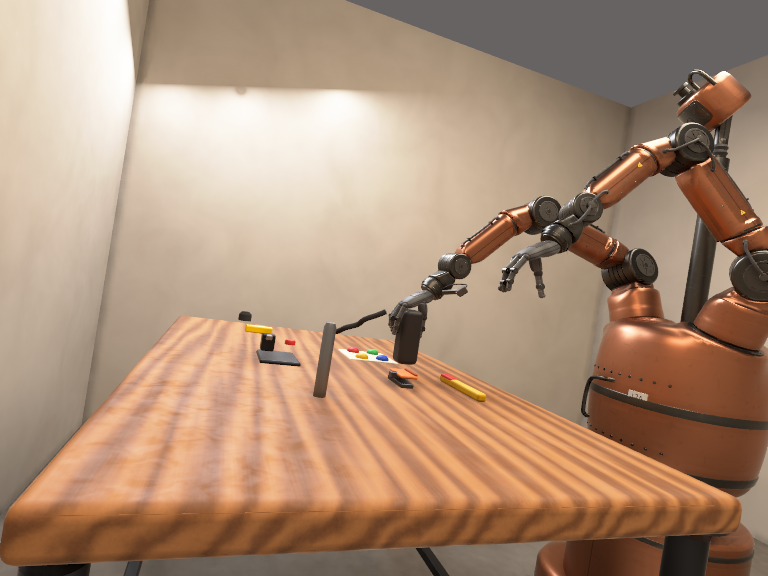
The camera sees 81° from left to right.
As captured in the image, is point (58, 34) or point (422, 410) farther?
point (58, 34)

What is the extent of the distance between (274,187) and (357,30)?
1.062m

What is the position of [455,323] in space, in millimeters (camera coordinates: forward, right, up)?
(2978, 471, -234)

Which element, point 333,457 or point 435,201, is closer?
point 333,457

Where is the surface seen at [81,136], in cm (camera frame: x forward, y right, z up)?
(166.3, -111.3, 55.8)

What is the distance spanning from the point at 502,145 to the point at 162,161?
6.827 ft

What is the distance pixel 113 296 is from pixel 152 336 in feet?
0.912

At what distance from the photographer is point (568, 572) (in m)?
1.178

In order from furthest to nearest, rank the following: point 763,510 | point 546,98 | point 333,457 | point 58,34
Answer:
point 546,98
point 763,510
point 58,34
point 333,457

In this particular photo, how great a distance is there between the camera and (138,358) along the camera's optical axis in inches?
93.44

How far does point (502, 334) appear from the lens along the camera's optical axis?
3102 millimetres

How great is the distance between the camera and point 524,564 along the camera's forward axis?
167.9 centimetres

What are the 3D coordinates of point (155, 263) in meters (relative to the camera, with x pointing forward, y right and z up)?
(2.376, -1.202, 0.129)

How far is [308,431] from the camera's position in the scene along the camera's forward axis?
0.594 meters

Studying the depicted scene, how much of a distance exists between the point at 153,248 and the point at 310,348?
60.15 inches

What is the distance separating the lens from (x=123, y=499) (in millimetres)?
365

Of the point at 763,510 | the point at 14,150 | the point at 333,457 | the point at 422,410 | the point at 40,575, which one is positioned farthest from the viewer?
the point at 763,510

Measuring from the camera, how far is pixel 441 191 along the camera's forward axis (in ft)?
9.500

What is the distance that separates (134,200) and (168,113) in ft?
1.602

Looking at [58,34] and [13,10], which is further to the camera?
[58,34]

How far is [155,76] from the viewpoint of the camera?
7.648 feet

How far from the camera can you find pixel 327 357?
0.770 m

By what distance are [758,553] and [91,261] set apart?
10.875 feet
